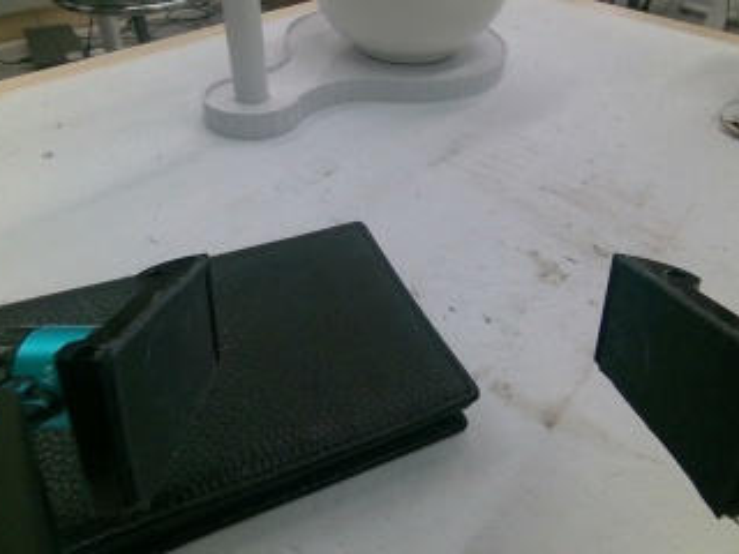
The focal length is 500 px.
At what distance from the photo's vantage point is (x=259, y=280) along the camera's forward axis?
7.15 inches

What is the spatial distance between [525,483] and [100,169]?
0.810ft

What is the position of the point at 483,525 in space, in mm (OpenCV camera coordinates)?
(32, 69, 140)

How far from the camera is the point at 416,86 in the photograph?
1.078 feet

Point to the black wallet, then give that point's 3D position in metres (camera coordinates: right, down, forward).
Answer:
[336, 347], at (-0.011, 0.023, 0.162)

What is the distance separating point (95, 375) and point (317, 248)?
0.133 m

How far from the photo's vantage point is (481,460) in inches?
6.05

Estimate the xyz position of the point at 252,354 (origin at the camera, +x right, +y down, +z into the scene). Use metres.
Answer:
(-0.037, 0.024, 0.158)

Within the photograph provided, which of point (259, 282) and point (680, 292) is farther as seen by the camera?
point (259, 282)

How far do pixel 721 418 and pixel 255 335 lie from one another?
0.126 metres

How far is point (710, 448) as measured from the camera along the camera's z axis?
0.076m

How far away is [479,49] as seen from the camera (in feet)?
1.247

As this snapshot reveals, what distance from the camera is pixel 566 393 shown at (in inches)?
6.82

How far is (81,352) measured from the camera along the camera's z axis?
0.068 m

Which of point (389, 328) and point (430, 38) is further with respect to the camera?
point (430, 38)

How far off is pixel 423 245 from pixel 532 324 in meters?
0.059

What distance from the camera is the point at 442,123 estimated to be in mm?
315

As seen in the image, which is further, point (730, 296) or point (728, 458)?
point (730, 296)
